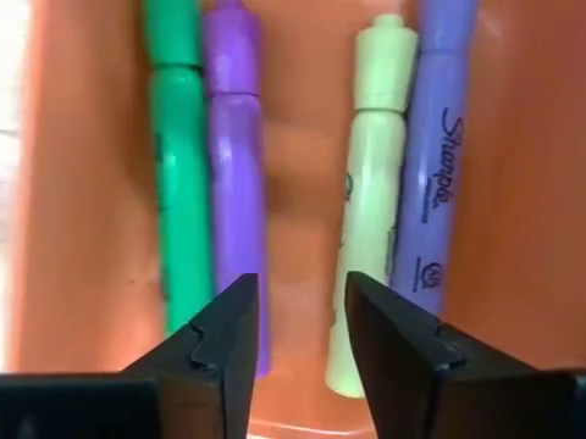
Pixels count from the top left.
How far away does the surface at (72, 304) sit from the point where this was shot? 11.0 cm
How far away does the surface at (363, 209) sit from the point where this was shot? 12.6 cm
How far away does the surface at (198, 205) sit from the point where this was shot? 11.9 cm
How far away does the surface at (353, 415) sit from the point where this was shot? 15.1 cm
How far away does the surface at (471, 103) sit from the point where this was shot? 13.0 cm
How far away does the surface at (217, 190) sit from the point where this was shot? 11.9 cm
